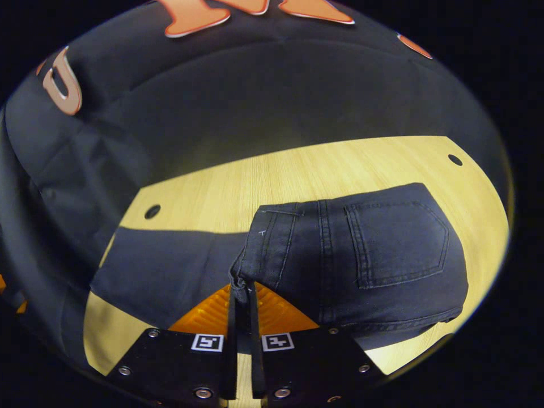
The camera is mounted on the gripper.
Quick one: depth of the table at pixel (x=237, y=187)?

about 0.362 m

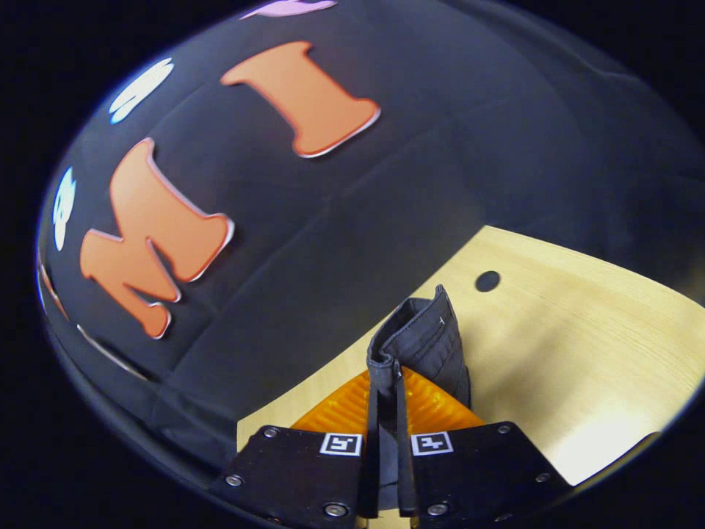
Quick one: depth of the surface at (x=218, y=363)?

about 0.428 m

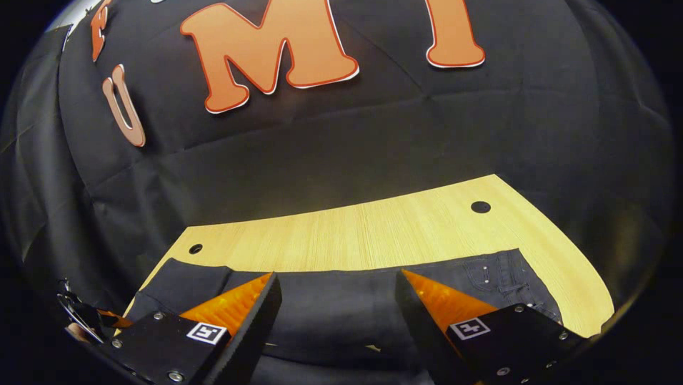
Quick one: depth of the surface at (x=522, y=187)?

about 0.600 m

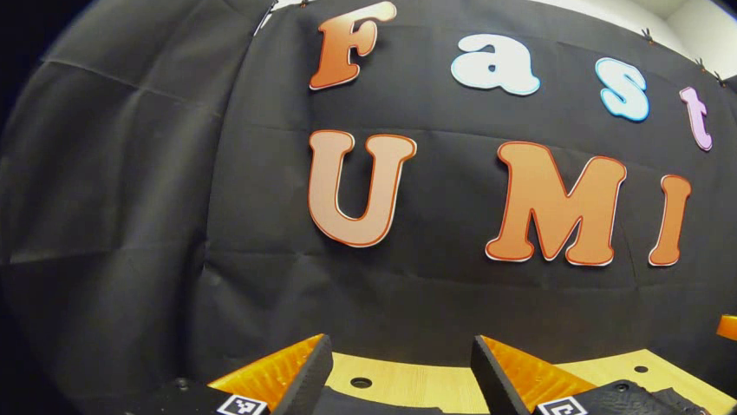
Quick one: depth of the surface at (x=345, y=200)?

about 0.721 m

